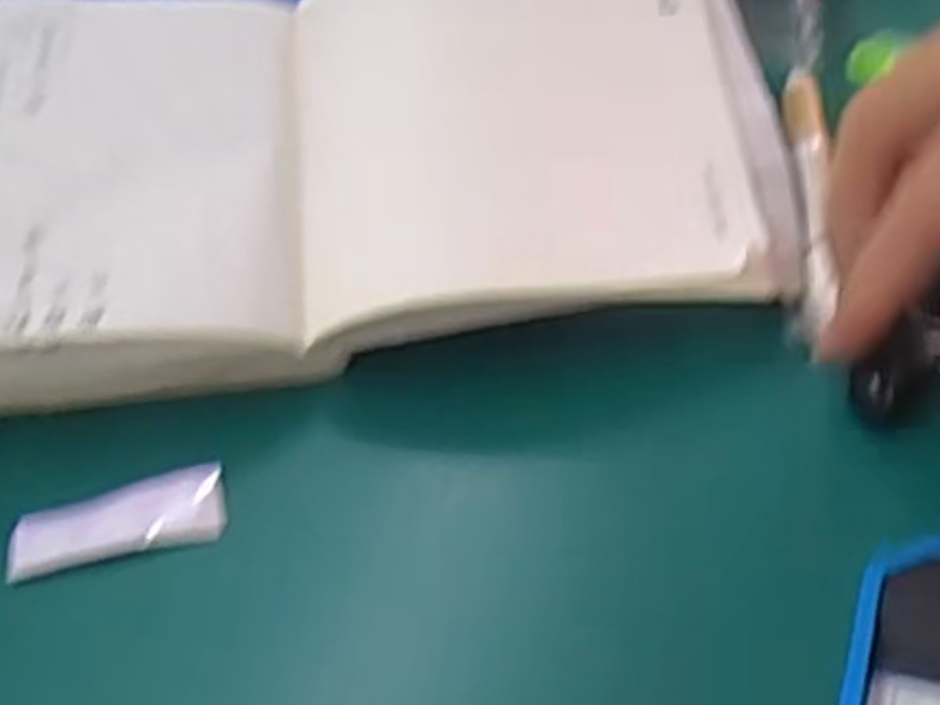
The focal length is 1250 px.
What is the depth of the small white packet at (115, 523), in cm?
28.0
